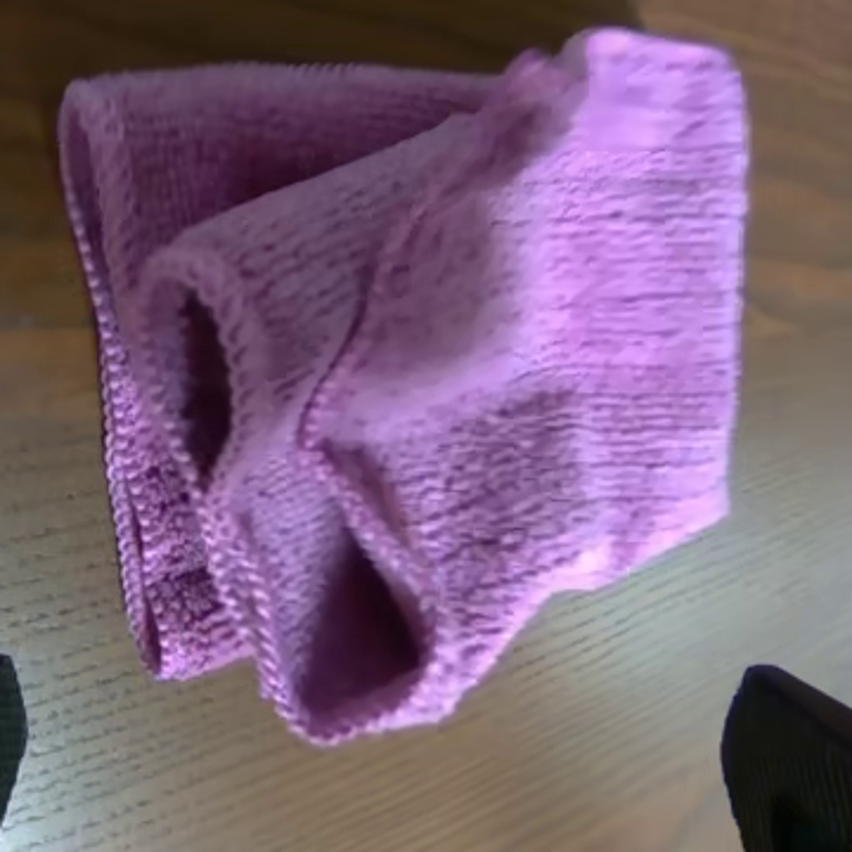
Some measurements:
- the purple cloth at 412,256 lateral displacement from the gripper axis: right 0.8 centimetres
- the purple cloth at 412,256 ahead of fingertips along the gripper's axis: 4.7 centimetres
- Up or down in image to aim the gripper at the purple cloth at 412,256: up
